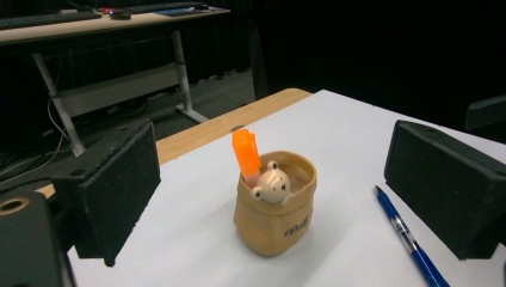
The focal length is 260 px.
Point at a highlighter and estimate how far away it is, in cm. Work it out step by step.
Pixel: (242, 138)
Opposite edges: (237, 160), (258, 155)
Size in the image = sqrt((258 - 237)^2 + (160 - 155)^2) = 22 px
Actual size: about 1.9 cm
Distance = focal length * actual size / size in the image = 260 * 1.9 / 22 = 22.5 cm
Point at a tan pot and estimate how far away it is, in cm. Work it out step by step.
Pixel: (271, 224)
Opposite edges: (236, 198), (312, 207)
Size in the image = sqrt((312 - 236)^2 + (207 - 198)^2) = 77 px
Actual size: about 7.5 cm
Distance = focal length * actual size / size in the image = 260 * 7.5 / 77 = 25.3 cm
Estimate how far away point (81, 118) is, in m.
1.824
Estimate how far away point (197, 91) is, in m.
2.309
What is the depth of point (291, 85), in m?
1.387
